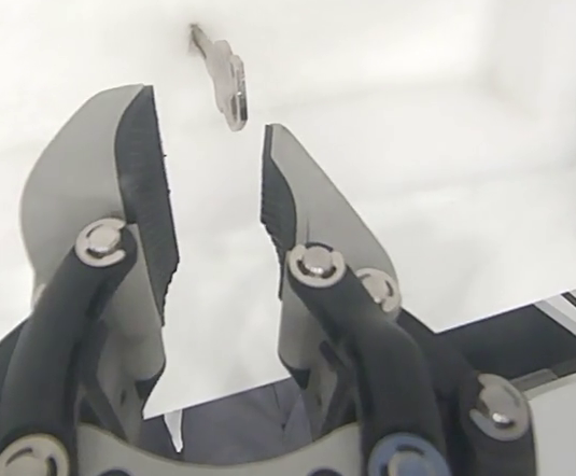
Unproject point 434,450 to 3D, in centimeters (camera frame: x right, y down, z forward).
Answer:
(1.7, 2.5, 6.9)

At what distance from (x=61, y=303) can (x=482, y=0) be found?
0.552 ft

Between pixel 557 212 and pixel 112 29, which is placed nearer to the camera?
pixel 112 29

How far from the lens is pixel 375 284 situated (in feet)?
0.319

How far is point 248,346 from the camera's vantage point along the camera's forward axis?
0.319 metres

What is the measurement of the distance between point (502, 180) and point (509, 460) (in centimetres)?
20.7

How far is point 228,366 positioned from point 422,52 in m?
0.223

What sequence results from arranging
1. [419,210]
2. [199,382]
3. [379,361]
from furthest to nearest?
[199,382]
[419,210]
[379,361]

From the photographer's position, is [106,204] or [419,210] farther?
[419,210]

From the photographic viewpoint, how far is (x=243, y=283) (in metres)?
0.273

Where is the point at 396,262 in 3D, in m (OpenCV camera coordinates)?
(0.057, 0.012, 0.291)

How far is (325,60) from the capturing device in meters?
0.175

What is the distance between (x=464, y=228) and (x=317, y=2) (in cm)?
16.3

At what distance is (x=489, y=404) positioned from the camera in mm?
80

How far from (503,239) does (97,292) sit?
25.8cm

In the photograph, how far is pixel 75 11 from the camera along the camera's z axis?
139 mm

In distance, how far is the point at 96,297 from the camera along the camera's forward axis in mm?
84

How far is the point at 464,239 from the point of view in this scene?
28.8 centimetres

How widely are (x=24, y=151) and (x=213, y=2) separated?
0.085 m

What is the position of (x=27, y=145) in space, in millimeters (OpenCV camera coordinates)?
(-90, -30, 168)

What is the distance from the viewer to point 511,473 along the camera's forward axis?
0.073m

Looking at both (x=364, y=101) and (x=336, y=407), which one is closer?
(x=336, y=407)

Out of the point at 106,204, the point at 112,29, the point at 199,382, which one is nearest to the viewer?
the point at 106,204
